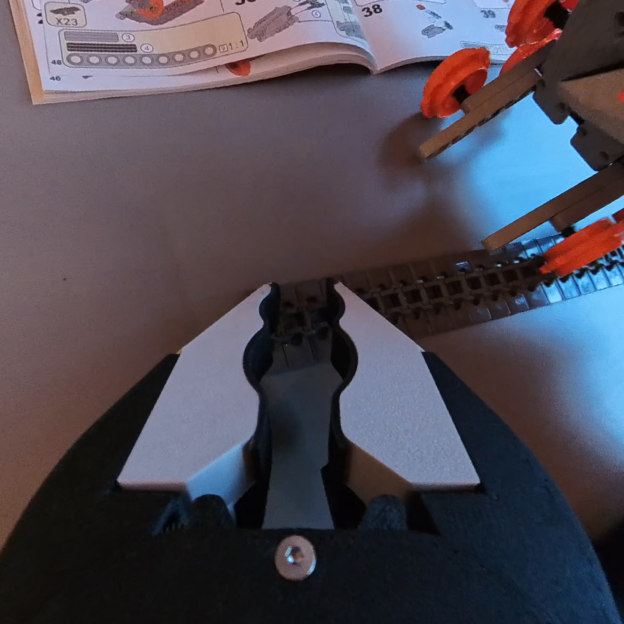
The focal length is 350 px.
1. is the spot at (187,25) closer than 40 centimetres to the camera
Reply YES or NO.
YES
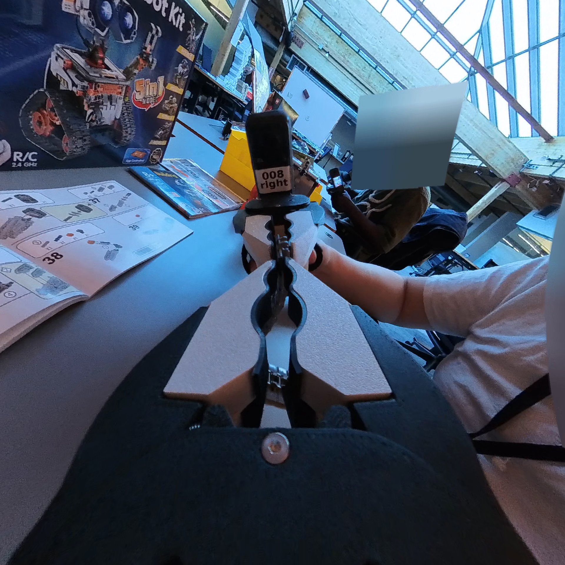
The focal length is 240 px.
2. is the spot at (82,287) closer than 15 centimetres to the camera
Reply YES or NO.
NO
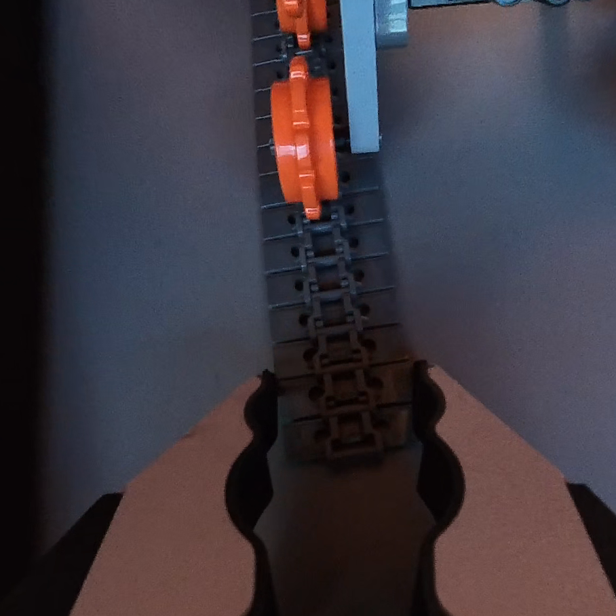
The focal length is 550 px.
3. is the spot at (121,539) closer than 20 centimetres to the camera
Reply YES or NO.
YES
